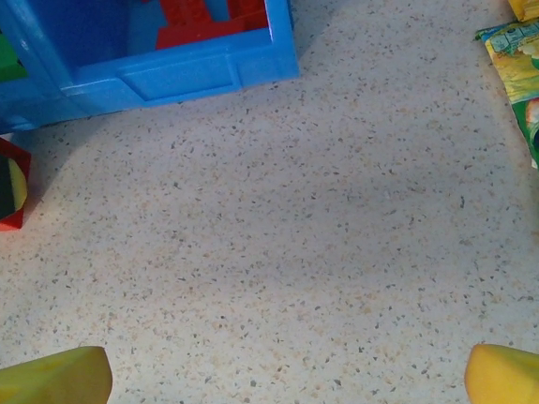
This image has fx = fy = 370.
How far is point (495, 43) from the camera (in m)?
0.23
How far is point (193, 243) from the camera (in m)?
0.25
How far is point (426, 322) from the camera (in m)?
0.21
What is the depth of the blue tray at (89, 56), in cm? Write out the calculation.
True size ≈ 16.7 cm
Opposite edges: (25, 67), (297, 67)
Apparent size = 297 − 25 = 272 px
Depth = focal length × true size ÷ apparent size = 370 × 16.7 ÷ 272 = 22.7 cm
